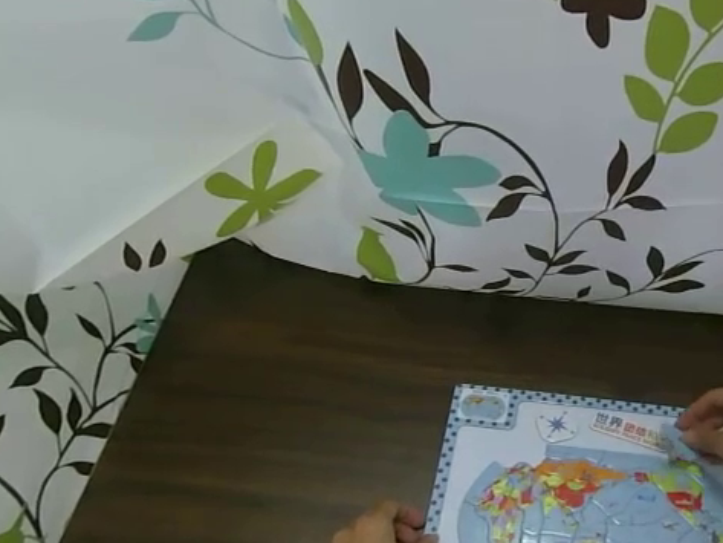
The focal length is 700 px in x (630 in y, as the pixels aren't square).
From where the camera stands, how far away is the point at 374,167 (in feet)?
1.62

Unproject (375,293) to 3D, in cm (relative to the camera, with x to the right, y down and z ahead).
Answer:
(1.6, 2.6, 75.6)

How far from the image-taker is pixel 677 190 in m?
0.45

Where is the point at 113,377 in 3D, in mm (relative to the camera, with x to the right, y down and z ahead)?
(-219, 109, 701)

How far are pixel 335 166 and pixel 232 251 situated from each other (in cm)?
21.3

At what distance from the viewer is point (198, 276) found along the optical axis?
808 millimetres

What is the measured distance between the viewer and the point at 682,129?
15.68 inches

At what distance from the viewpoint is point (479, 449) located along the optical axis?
24.37 inches

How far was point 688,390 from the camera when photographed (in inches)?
23.97

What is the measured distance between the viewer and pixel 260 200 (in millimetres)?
619

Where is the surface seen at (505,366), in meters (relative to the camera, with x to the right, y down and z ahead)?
(0.138, 0.103, 0.668)

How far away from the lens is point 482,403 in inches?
25.36

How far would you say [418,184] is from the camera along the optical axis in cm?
49.5
